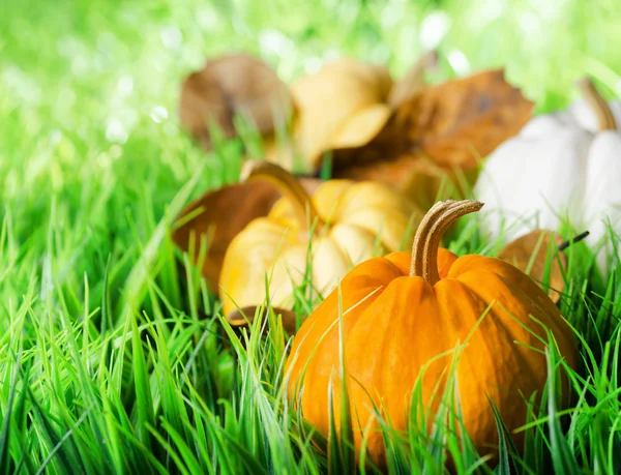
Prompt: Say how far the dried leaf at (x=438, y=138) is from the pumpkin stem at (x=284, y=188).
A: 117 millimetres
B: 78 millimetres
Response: A

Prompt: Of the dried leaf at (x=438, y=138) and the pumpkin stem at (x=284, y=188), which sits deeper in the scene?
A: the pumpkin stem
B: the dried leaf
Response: B

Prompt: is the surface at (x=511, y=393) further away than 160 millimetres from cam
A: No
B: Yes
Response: B

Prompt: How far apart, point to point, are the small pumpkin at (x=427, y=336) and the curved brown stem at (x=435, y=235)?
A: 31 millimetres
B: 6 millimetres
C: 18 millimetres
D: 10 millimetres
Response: A

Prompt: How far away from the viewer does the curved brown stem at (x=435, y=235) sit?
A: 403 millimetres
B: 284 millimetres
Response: B

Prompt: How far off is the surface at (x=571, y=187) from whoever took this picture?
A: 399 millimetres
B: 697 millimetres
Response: A

